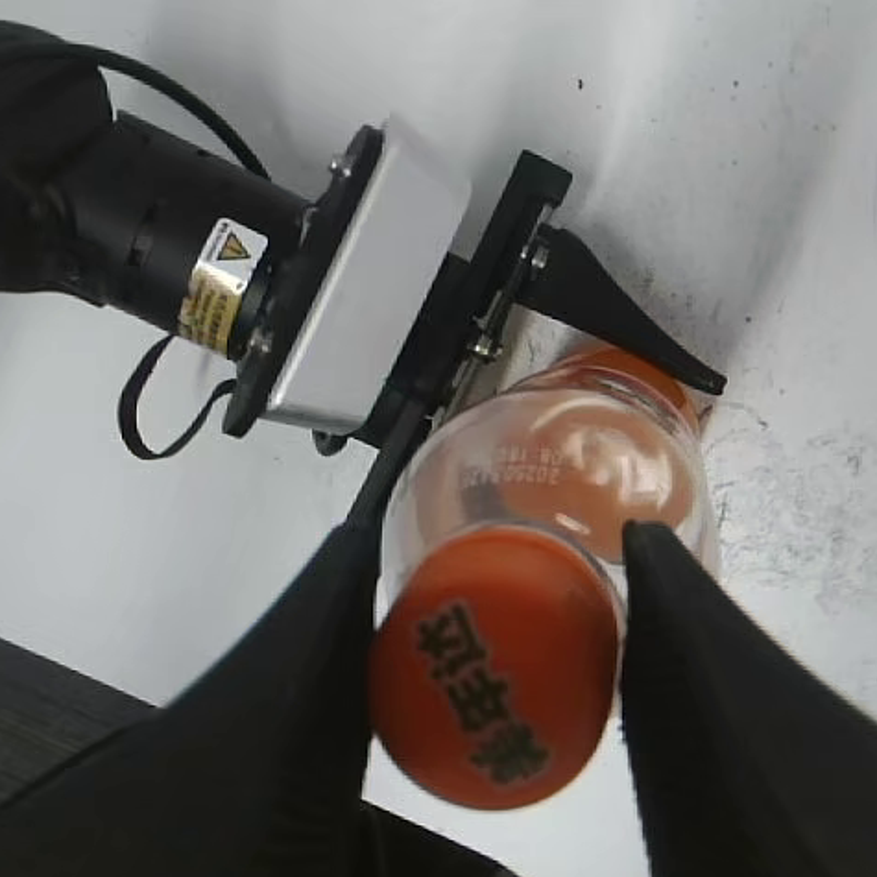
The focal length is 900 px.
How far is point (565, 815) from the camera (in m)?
0.363
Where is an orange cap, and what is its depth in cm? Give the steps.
Position in the image: (493, 660)
Edge pixels: (435, 792), (561, 541)
Apparent size = √((561 - 435)² + (792 - 541)²) = 281 px
Physical size ≈ 3.2 cm
Depth = focal length · physical size / apparent size = 900 · 3.2 / 281 = 10.2 cm
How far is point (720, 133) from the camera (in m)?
0.312
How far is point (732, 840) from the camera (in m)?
0.072
